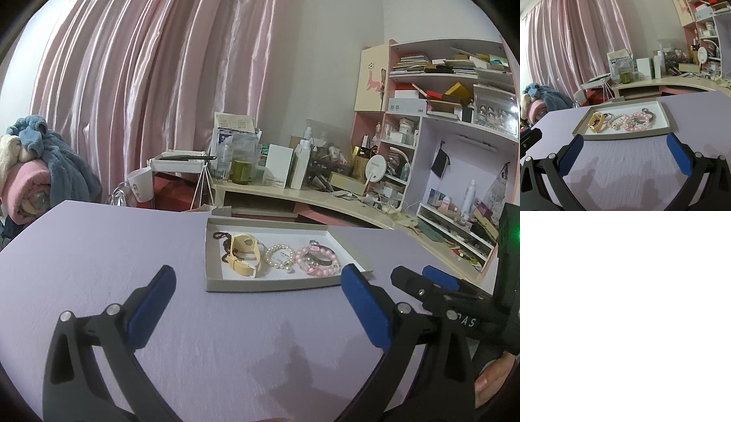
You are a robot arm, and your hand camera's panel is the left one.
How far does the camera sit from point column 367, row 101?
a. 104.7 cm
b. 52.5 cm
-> a. 104.7 cm
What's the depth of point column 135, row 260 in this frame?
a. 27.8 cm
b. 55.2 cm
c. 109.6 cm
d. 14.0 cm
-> a. 27.8 cm
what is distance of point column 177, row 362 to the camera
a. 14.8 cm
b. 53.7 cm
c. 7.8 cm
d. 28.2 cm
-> a. 14.8 cm
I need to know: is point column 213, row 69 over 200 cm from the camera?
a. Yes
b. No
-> b. No
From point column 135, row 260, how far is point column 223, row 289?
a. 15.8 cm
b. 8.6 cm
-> a. 15.8 cm
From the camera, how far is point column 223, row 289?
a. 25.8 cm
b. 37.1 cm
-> a. 25.8 cm
